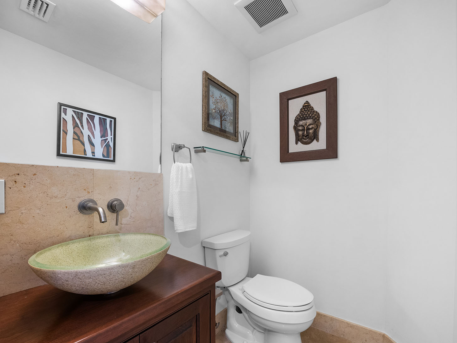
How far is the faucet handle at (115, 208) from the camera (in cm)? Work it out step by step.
Endpoints: (107, 202), (118, 224)
Actual span ≈ 11.6 cm
Span in pixels = √((118 - 107)² + (224 - 202)²) = 25 px
Focal length ≈ 190 px
Depth = focal length · actual span / span in pixels = 190 · 11.6 / 25 = 88.2 cm
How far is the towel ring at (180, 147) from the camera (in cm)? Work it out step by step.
Endpoints: (174, 143), (174, 163)
Actual span ≈ 12.9 cm
Span in pixels = 163 - 143 = 20 px
Depth = focal length · actual span / span in pixels = 190 · 12.9 / 20 = 122.5 cm
